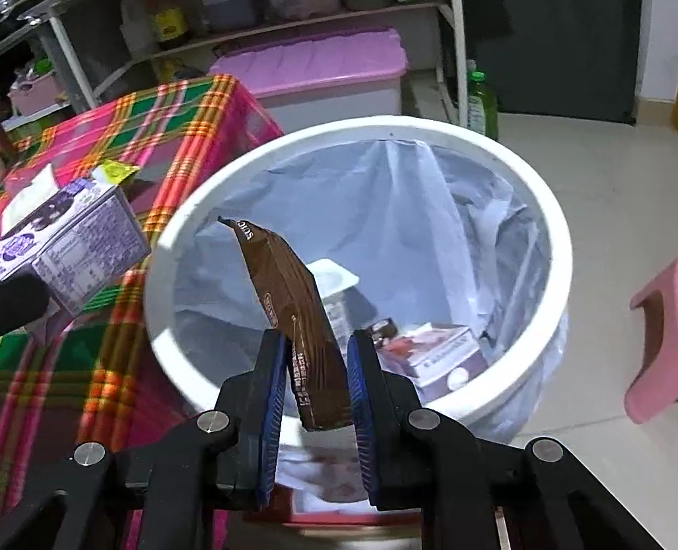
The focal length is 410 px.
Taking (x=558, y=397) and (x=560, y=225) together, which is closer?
(x=560, y=225)

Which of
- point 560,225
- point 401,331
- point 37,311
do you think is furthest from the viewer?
point 401,331

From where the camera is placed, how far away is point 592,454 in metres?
0.53

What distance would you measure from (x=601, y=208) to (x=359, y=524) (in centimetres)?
91.6

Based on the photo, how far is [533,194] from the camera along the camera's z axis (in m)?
0.21

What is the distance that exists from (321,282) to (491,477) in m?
0.24

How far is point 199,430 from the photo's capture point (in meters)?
0.07

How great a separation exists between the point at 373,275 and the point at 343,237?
0.04 metres

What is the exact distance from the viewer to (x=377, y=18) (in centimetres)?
104.0

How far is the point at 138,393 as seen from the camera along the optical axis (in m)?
0.20

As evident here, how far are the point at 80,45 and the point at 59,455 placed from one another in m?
1.15

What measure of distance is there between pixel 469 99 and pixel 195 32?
2.823ft

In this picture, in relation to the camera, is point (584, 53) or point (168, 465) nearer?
point (168, 465)

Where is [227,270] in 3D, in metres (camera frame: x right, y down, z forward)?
(-0.081, -0.003, 0.291)

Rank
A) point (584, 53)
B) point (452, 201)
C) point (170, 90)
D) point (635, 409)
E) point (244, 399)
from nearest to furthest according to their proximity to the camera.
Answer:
point (244, 399), point (452, 201), point (170, 90), point (635, 409), point (584, 53)

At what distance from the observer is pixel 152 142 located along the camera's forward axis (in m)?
0.36

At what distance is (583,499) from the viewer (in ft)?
0.18

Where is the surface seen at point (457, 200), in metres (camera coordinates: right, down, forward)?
(0.088, -0.053, 0.288)

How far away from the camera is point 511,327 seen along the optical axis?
245mm

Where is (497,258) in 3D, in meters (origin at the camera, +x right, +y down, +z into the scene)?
(0.108, -0.010, 0.262)

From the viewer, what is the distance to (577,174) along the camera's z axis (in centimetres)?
94.9

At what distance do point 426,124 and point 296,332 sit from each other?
0.697 ft

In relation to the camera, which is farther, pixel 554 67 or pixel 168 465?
pixel 554 67
